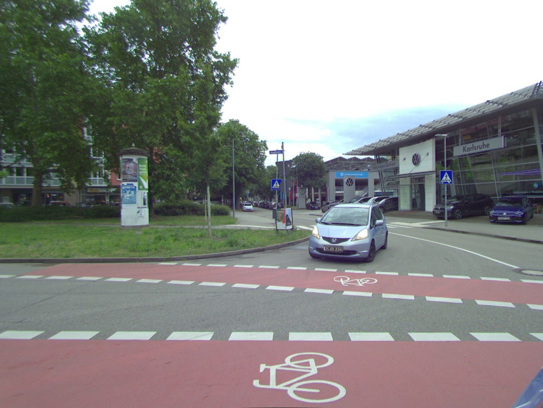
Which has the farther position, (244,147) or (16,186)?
(244,147)

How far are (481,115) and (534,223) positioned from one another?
28.7 ft

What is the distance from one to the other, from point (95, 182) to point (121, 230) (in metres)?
35.4

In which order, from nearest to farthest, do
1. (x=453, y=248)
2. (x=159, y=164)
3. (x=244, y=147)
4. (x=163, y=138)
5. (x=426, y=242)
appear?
(x=453, y=248)
(x=426, y=242)
(x=163, y=138)
(x=159, y=164)
(x=244, y=147)

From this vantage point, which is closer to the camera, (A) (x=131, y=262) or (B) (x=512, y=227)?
(A) (x=131, y=262)

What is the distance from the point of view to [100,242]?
501 inches

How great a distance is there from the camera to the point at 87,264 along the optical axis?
888 centimetres

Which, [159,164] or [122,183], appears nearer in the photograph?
[122,183]

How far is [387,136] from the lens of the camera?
31949mm

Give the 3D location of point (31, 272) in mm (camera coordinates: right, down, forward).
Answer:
(-5527, 1514, 8003)

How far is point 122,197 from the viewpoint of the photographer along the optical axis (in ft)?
58.6

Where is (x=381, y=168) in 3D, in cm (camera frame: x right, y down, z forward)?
(1277, -399, 3864)

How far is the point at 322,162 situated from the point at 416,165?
32762 millimetres

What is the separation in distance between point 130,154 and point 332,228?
42.5ft

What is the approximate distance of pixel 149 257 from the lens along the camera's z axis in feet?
30.8

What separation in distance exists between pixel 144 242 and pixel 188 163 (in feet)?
10.3

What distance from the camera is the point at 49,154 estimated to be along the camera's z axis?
2188cm

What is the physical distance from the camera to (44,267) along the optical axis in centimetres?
860

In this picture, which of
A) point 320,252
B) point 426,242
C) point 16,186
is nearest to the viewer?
point 320,252

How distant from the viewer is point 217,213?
116 ft

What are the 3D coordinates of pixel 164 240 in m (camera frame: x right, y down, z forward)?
(-4.03, 1.31, 12.85)

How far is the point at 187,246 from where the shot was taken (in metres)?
10.8

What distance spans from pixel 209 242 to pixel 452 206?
1840 cm
